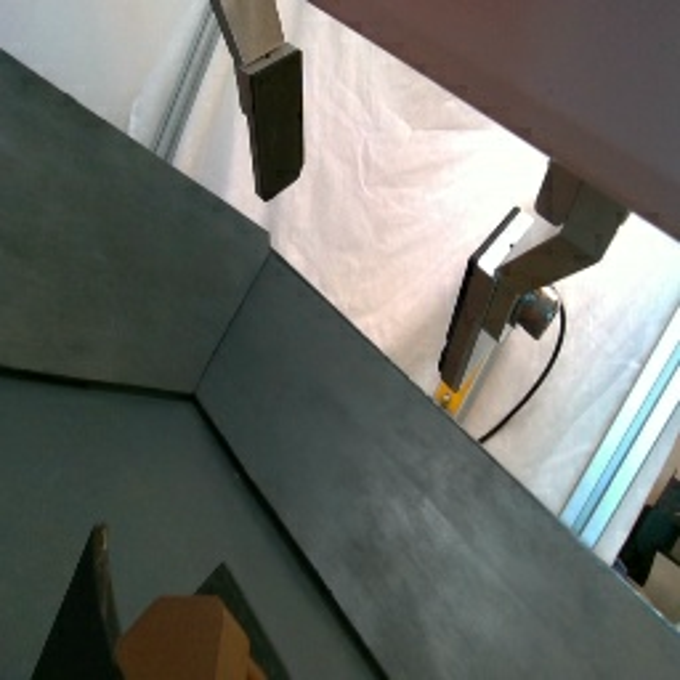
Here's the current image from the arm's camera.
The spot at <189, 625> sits 15.6 centimeters from the camera.
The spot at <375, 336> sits 61.4 centimeters from the camera.
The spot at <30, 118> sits 36.2 centimeters from the camera.
